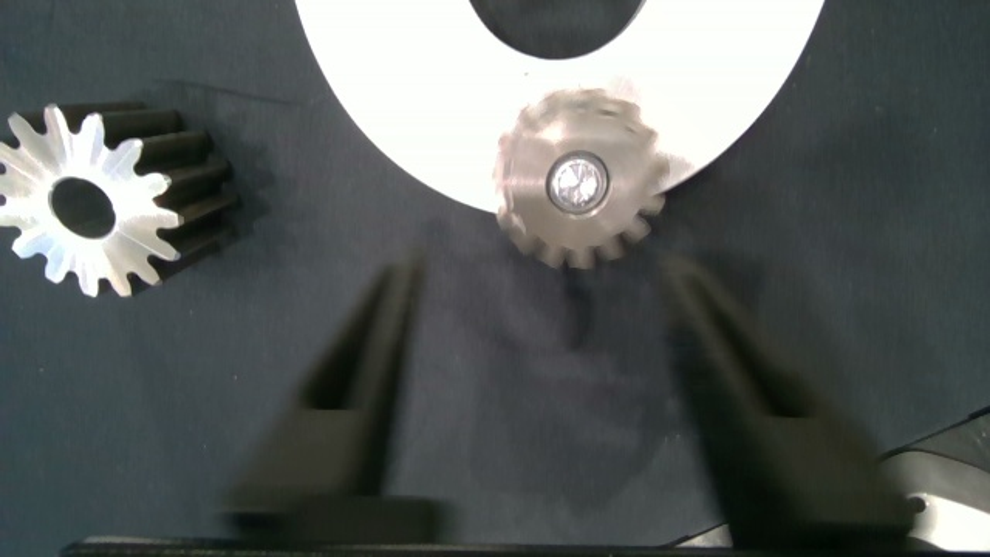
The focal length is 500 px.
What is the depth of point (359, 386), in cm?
8.3
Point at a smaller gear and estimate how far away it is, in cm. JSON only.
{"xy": [579, 167], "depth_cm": 11.5}
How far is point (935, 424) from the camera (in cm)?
18.1
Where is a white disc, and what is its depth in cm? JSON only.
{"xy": [435, 87], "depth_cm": 13.6}
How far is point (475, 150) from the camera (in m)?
0.143
